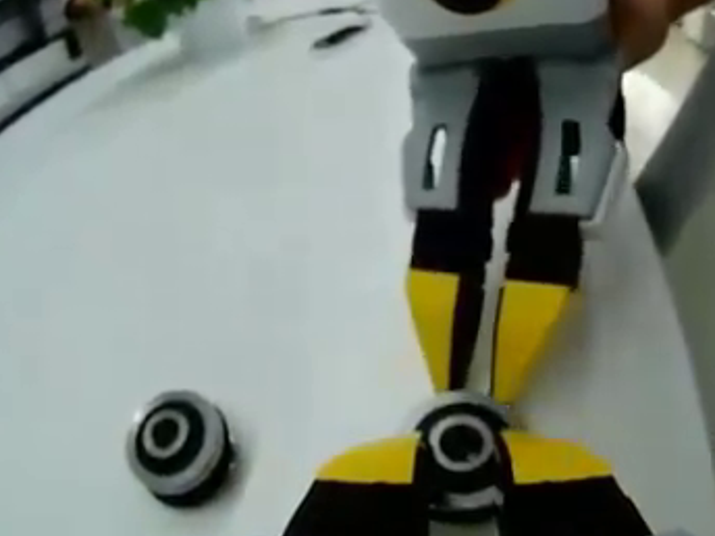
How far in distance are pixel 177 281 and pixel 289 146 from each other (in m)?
0.150

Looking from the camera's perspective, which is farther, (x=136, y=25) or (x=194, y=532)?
(x=136, y=25)

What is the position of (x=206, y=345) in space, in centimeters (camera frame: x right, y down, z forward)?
(-7.2, 3.6, 19.7)

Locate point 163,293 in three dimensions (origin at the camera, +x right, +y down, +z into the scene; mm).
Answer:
(-109, 16, 230)

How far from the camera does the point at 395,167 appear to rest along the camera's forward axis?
283mm

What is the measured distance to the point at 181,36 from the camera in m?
0.674

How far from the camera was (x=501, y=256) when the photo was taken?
20.6 centimetres

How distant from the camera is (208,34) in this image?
66.7cm

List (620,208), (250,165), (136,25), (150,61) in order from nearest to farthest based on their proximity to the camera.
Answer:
(620,208)
(250,165)
(136,25)
(150,61)

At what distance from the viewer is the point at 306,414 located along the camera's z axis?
16.3cm

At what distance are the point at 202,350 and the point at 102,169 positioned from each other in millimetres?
304

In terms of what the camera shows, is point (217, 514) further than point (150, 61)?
No

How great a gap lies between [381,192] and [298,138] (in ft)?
0.390

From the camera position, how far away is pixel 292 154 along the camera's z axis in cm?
32.4

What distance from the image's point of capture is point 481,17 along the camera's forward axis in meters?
0.118

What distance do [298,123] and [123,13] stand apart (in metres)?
0.535

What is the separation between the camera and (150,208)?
1.003 ft

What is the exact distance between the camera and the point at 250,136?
0.368m

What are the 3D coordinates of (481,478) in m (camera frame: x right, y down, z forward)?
(0.033, 0.062, 0.115)

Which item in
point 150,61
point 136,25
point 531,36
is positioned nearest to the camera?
point 531,36

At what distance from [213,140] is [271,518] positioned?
1.083 feet

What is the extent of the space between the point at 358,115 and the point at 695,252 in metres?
0.279

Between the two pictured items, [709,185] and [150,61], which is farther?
[150,61]
